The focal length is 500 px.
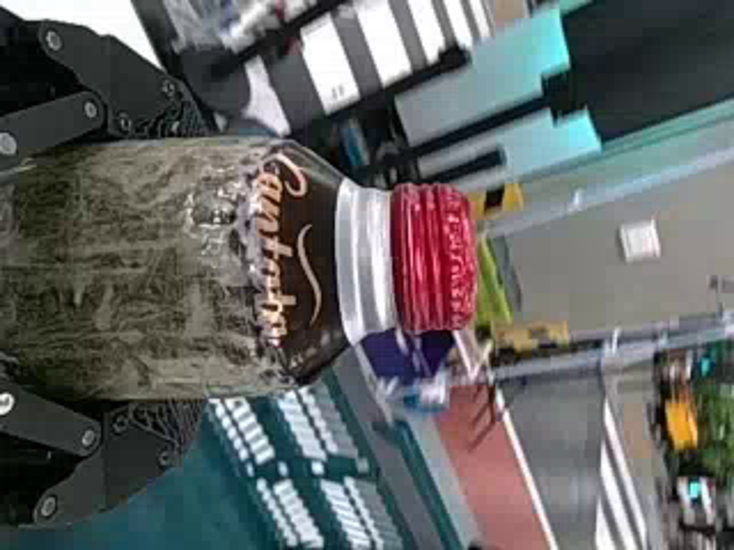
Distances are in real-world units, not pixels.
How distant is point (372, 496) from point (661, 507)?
4404mm

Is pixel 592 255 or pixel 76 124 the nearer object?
pixel 76 124

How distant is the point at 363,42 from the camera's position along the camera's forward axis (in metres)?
3.01

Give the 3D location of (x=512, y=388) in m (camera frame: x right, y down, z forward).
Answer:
(0.908, 0.706, 3.043)

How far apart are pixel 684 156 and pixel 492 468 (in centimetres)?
216.2

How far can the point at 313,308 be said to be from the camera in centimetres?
12.5

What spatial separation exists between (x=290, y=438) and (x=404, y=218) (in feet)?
1.33

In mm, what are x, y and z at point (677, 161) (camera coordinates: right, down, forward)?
(1118, -409, 1713)

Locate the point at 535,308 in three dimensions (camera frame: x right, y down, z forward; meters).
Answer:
(0.752, 0.148, 2.175)

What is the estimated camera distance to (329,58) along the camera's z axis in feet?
8.70

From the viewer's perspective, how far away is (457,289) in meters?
0.13

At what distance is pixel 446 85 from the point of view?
2.00 m

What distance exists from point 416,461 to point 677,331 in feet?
6.08

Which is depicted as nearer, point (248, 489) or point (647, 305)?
point (248, 489)

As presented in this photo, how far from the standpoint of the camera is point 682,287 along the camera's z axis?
1.85 m

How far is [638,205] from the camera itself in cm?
181.8

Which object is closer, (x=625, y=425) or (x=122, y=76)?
(x=122, y=76)

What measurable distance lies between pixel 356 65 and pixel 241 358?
9.913ft

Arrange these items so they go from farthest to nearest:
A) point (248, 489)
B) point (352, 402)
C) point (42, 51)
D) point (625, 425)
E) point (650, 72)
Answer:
point (625, 425)
point (650, 72)
point (248, 489)
point (352, 402)
point (42, 51)

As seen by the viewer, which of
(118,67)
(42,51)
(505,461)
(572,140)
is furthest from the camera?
(505,461)

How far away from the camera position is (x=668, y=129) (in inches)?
66.77

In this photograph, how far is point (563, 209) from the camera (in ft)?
5.53

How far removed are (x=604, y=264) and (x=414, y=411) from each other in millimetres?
1283
